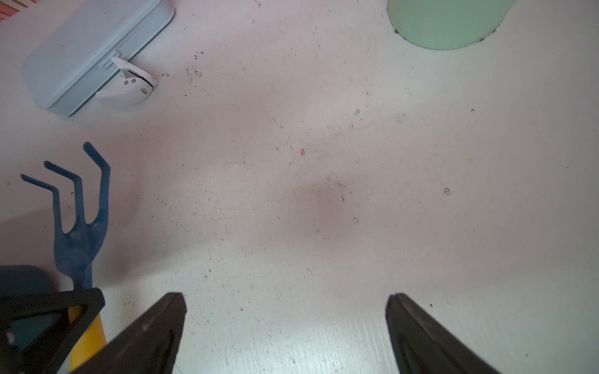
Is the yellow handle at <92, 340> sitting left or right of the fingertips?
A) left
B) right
A
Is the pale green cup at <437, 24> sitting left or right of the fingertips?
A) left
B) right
B
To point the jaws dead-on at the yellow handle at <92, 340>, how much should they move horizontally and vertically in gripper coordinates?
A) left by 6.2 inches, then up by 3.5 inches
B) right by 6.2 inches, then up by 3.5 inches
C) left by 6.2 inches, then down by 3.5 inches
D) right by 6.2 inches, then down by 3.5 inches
C
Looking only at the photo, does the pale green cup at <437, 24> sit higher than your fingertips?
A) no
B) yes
B
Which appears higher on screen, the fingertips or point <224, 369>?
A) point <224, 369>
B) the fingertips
B
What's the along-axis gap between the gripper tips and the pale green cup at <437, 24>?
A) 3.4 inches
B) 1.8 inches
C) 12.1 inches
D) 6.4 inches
D
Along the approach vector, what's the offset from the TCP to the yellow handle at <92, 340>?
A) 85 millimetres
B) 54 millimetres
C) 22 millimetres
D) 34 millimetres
D
